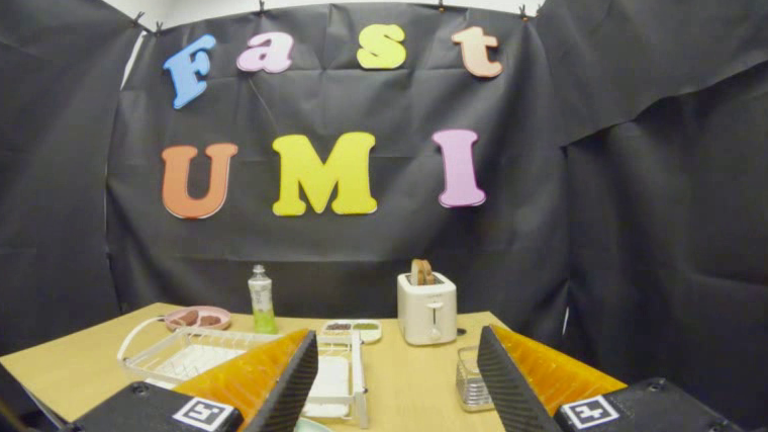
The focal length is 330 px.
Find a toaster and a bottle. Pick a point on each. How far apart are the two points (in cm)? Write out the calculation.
Toaster: pixel (425, 301), depth: about 71.8 cm
Bottle: pixel (259, 284), depth: about 75.3 cm
Offset across the image: about 42.0 cm
Depth offset = 75.3 - 71.8 = 3.5 cm
Distance = sqrt(offset across the image^2 + depth offset^2) = sqrt(42.0^2 + 3.5^2) = 42.1 cm
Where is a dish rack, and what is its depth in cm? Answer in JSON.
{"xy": [196, 347], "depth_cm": 55.4}
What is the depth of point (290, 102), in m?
1.10
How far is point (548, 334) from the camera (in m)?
1.10
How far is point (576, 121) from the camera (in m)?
1.04
